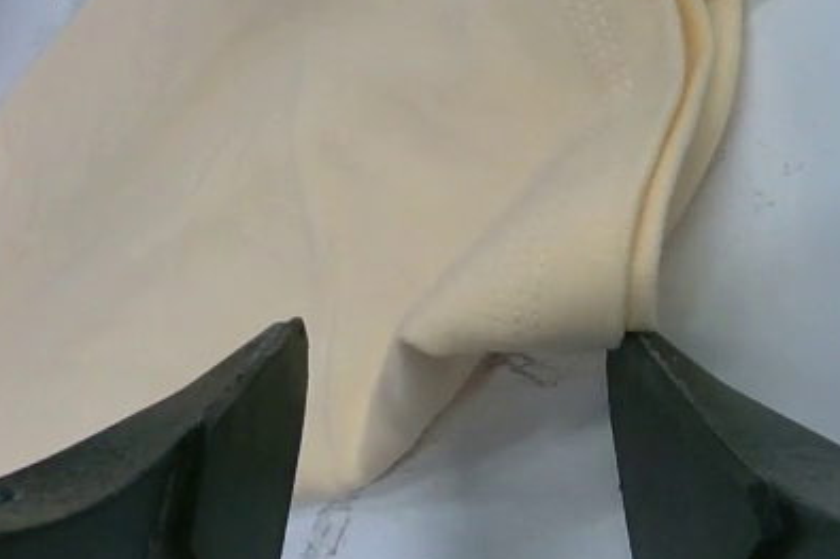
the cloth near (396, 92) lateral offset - Left by 1.5 centimetres
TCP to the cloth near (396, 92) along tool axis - 7.5 centimetres
